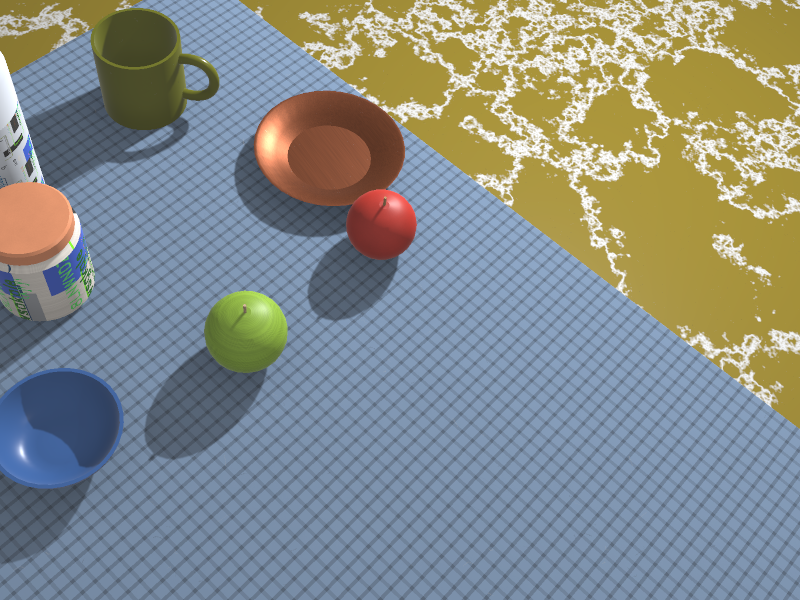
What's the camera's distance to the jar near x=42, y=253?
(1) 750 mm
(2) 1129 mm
1
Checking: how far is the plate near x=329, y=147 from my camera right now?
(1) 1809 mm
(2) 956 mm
2
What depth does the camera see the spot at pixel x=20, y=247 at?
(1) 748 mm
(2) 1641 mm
1
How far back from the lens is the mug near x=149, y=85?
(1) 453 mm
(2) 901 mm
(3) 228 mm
2
